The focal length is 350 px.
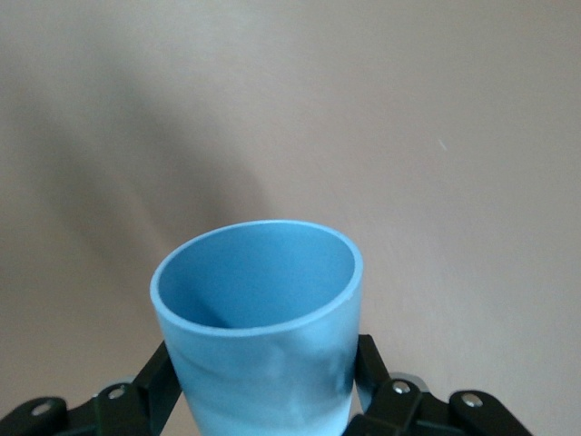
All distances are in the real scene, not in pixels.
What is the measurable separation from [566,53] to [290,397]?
14.89 inches

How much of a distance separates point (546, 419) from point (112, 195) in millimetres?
461

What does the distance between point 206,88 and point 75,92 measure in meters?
0.125

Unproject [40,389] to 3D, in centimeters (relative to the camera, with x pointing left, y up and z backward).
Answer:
(25.1, -16.9, -34.6)

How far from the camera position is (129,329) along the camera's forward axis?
1.110ft

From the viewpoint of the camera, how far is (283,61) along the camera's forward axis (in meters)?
0.322

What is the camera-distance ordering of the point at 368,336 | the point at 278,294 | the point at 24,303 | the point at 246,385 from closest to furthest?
1. the point at 246,385
2. the point at 368,336
3. the point at 278,294
4. the point at 24,303

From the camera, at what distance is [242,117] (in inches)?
12.83

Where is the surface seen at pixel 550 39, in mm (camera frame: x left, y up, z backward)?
(-231, 161, -312)

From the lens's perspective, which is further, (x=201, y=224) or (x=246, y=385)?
(x=201, y=224)

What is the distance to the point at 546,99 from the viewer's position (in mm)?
315

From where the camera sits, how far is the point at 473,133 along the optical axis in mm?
318

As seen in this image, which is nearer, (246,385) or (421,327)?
(246,385)

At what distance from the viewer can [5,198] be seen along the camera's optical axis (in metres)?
0.336

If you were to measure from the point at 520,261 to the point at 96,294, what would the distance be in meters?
0.403

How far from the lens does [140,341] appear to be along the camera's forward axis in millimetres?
338

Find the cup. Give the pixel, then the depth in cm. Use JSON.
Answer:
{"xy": [259, 336], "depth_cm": 10.1}

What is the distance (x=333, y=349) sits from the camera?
0.374ft
